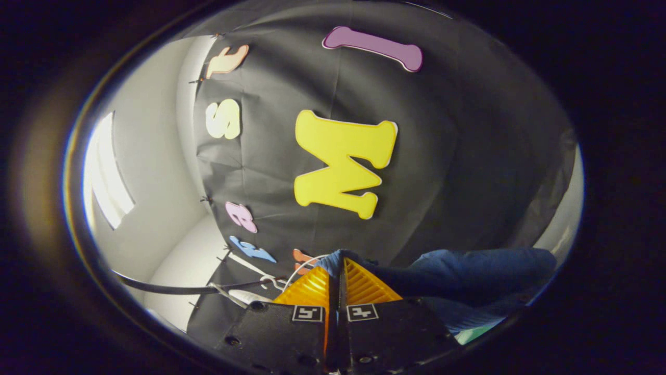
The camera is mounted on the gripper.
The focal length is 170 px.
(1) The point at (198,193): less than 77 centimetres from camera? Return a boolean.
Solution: False
